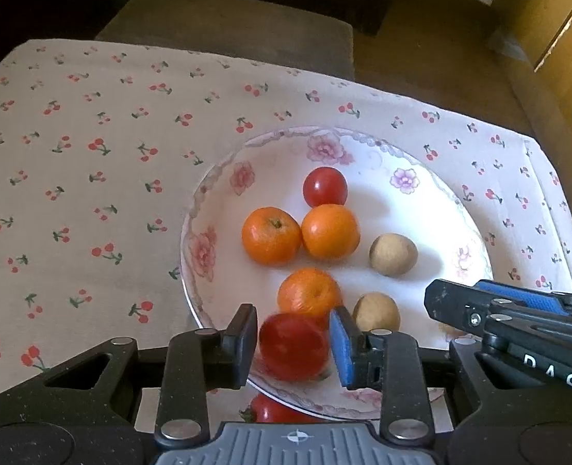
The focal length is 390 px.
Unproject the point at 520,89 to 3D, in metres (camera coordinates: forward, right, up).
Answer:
(0.929, 0.690, 0.422)

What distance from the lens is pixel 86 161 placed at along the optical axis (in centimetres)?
23.8

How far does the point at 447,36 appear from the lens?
1051mm

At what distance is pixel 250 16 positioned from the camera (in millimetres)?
390

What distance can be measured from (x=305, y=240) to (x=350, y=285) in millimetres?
40

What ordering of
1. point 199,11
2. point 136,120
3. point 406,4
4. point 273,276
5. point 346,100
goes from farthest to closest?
point 406,4 → point 199,11 → point 346,100 → point 136,120 → point 273,276

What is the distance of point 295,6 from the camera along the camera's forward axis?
2.814 feet

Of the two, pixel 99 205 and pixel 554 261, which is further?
pixel 554 261

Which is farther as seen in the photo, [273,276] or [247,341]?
[273,276]

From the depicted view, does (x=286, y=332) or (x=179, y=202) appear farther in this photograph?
(x=179, y=202)

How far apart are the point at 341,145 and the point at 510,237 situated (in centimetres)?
16.2

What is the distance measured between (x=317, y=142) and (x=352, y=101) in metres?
0.091

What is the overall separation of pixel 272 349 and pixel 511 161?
311 mm

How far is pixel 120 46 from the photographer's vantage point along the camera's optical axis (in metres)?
0.308

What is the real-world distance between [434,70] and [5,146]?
0.982 metres

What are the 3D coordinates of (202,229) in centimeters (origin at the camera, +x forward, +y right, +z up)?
(20.2, -4.4, 0.2)

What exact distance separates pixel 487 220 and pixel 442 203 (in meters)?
0.071

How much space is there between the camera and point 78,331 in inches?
7.13

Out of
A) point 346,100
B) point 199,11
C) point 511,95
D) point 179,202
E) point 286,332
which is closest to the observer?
point 286,332

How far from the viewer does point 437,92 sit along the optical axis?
85.7cm

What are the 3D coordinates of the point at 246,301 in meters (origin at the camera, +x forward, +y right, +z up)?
(0.204, -0.021, -0.037)

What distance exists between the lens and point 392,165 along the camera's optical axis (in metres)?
0.256

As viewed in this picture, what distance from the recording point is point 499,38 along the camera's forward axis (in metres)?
1.039
